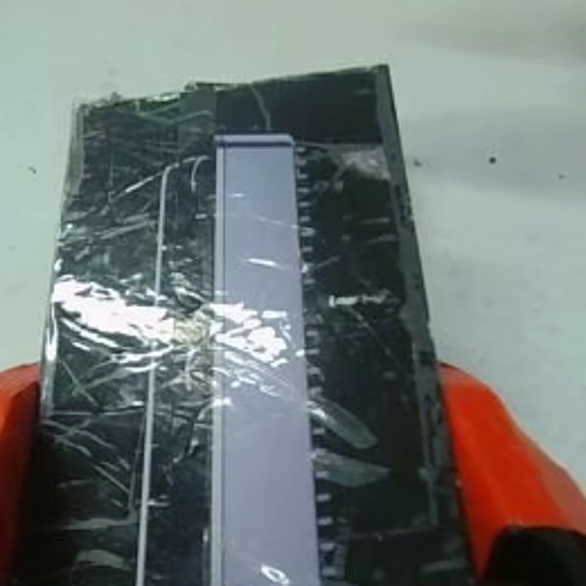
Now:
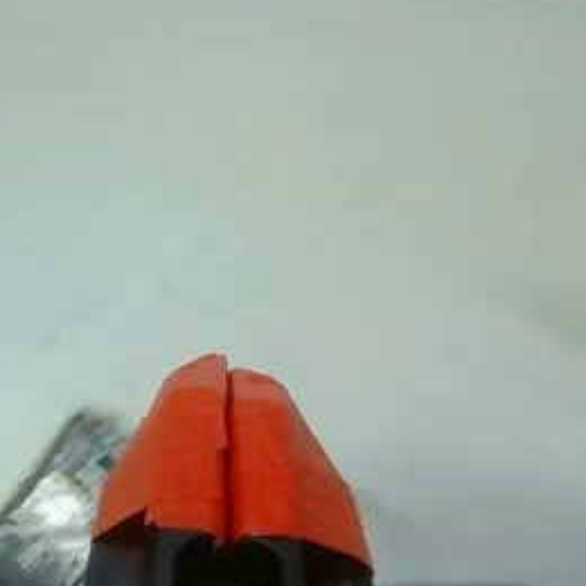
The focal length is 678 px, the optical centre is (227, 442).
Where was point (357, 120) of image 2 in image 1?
out of view
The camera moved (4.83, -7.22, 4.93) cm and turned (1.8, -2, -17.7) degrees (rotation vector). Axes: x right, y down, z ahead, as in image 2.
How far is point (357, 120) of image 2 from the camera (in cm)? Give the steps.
Same point in image 1: out of view, so can't triangulate
Depth ~ 23.0 cm
